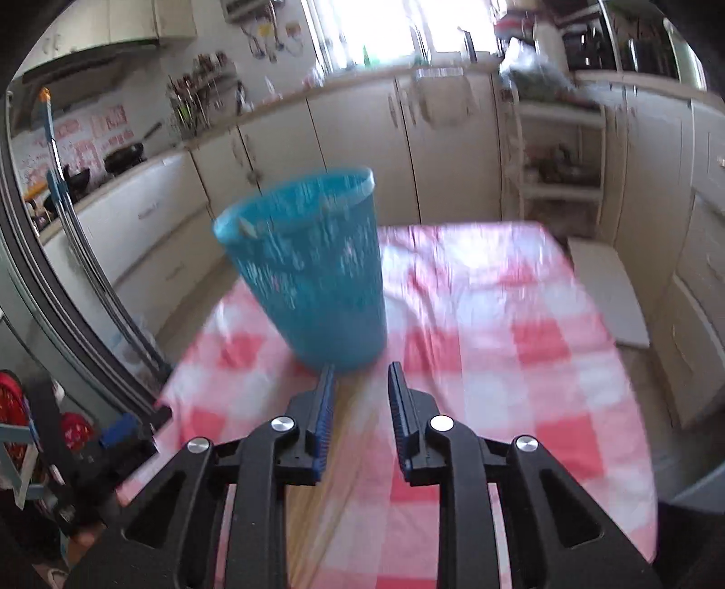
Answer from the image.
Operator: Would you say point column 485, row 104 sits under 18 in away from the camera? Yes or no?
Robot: No
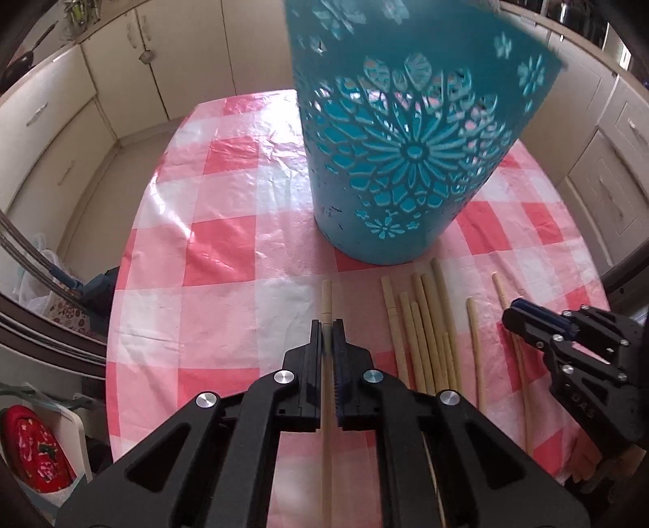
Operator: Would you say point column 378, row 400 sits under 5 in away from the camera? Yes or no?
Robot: Yes
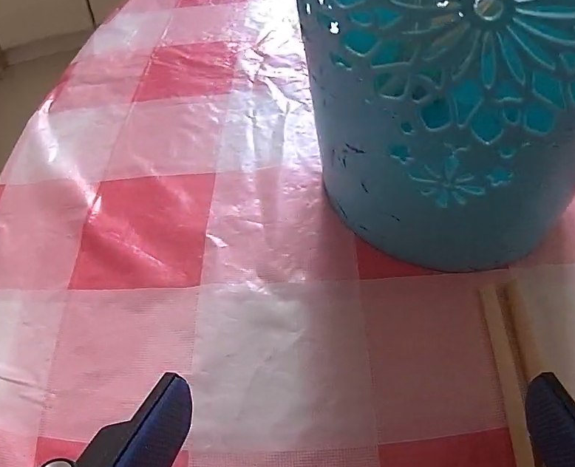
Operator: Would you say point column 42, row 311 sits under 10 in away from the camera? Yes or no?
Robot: Yes
